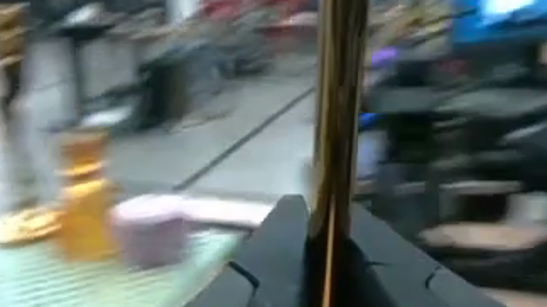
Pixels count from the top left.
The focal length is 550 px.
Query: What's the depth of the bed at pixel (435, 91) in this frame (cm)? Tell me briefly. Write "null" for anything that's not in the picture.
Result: null
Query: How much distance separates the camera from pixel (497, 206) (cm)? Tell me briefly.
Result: Pixel (497, 206) is at a depth of 54.1 cm.
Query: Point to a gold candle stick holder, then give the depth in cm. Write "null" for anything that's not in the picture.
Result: (343, 19), 7.1 cm
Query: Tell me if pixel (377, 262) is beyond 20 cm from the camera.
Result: no
